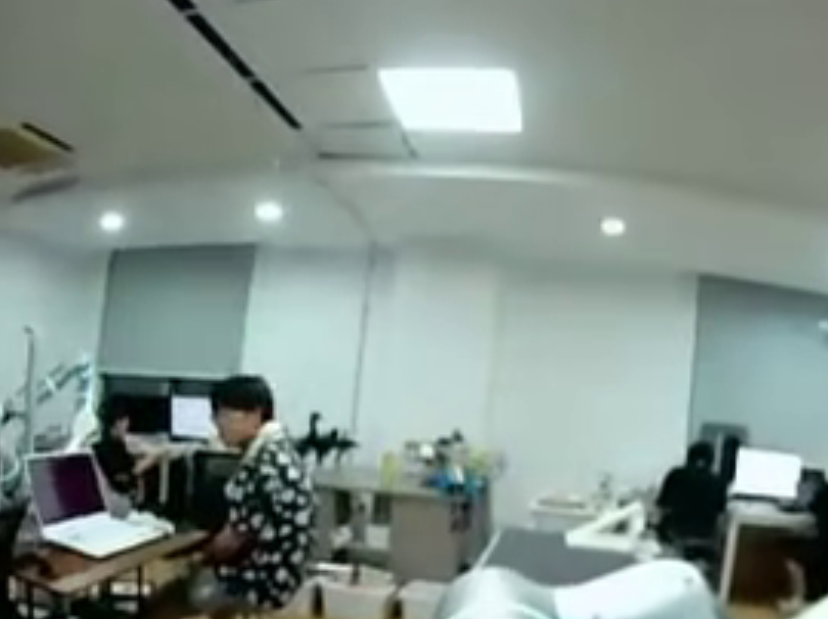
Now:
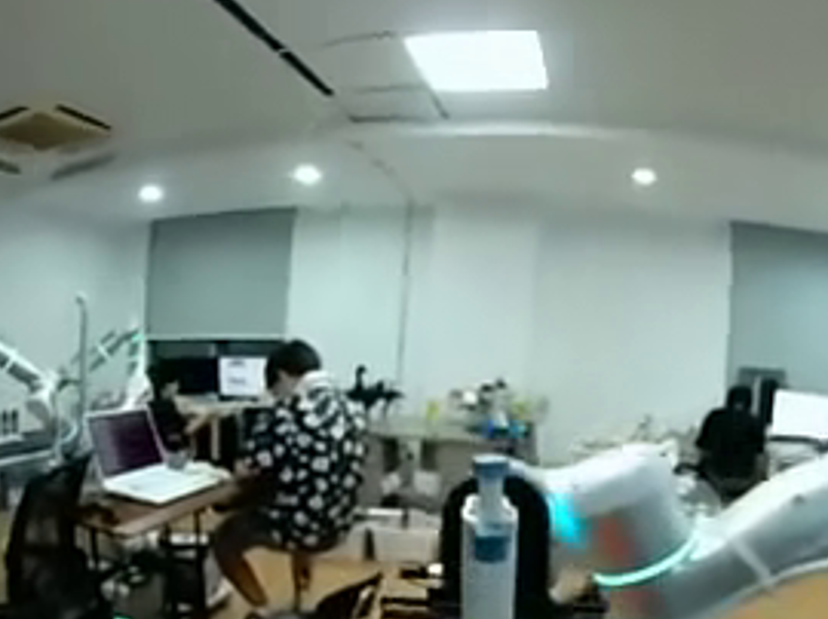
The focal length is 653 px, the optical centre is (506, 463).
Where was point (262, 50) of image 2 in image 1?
[231, 76]
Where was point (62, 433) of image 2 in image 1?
[4, 470]
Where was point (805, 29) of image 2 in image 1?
[791, 78]
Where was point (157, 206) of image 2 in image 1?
[118, 236]
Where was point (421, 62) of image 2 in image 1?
[393, 98]
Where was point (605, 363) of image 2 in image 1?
[565, 417]
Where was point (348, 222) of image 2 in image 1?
[308, 261]
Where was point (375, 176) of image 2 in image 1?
[339, 215]
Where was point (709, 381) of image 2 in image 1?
[670, 438]
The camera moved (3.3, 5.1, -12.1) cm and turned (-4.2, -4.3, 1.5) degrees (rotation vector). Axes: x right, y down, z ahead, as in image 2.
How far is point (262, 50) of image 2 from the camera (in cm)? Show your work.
In image 1: (231, 76)
Lens distortion: too large to triangulate
Depth ~ 239.3 cm
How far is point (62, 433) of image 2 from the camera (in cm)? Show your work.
In image 1: (4, 470)
Lens distortion: too large to triangulate
Depth ~ 223.7 cm
